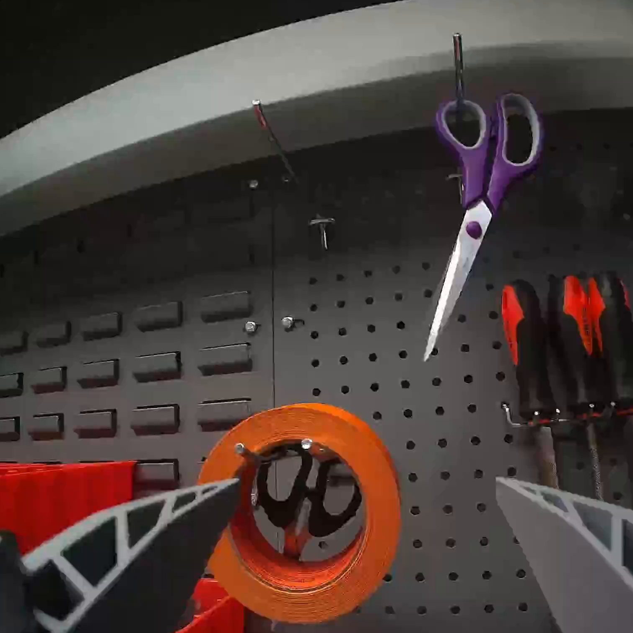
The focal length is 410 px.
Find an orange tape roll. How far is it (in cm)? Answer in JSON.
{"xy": [280, 587], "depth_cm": 21.0}
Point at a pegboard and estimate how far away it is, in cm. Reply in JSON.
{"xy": [459, 630], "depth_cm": 29.1}
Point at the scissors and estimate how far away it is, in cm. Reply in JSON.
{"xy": [489, 171], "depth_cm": 26.0}
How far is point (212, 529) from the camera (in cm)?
9.7
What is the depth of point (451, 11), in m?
0.528
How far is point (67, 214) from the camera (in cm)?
44.3
